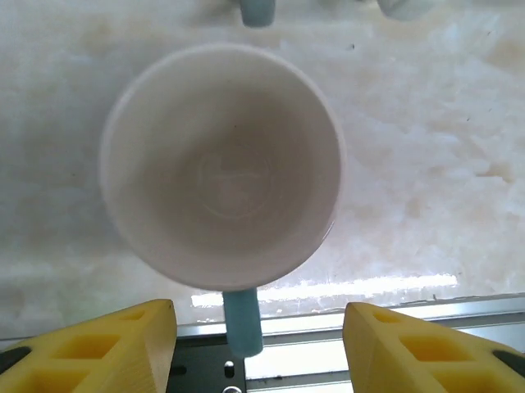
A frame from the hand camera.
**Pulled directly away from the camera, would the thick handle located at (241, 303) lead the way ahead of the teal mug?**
No.

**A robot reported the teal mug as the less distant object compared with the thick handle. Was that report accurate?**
No.

